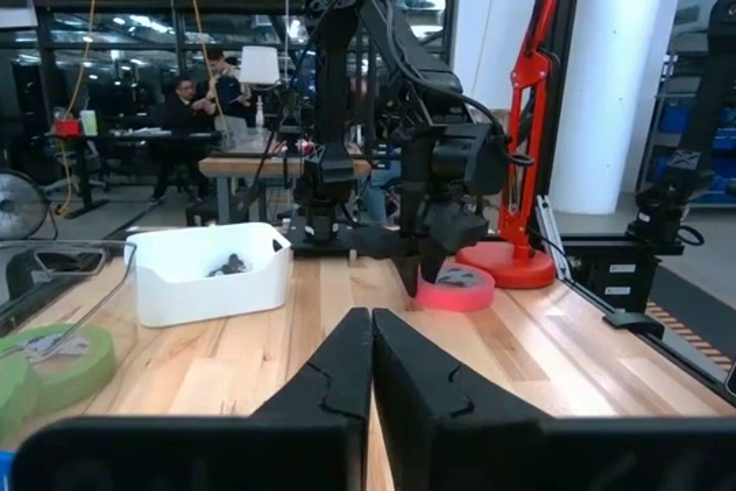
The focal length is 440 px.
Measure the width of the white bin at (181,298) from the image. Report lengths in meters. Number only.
0.18
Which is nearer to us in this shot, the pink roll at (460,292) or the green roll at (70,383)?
green roll
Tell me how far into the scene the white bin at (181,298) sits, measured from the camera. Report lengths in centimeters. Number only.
51
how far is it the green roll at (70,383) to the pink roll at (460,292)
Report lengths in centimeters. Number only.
43
